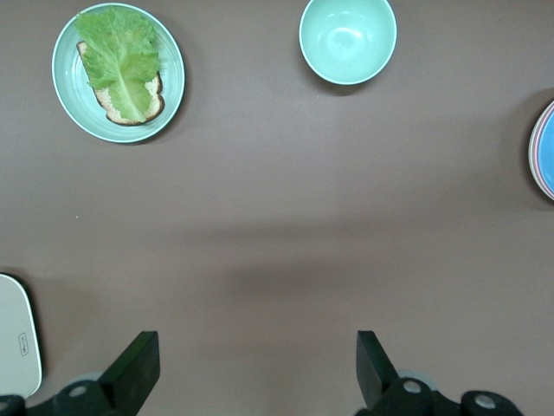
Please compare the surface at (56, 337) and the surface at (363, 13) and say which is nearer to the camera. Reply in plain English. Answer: The surface at (363, 13) is closer to the camera.
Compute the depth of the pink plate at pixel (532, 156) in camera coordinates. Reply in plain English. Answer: Looks like 51 centimetres.
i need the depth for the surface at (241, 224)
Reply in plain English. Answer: Roughly 55 centimetres from the viewpoint.
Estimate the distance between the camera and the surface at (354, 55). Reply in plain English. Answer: I'd estimate 50 centimetres.
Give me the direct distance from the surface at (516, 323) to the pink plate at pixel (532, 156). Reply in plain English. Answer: approx 29 centimetres
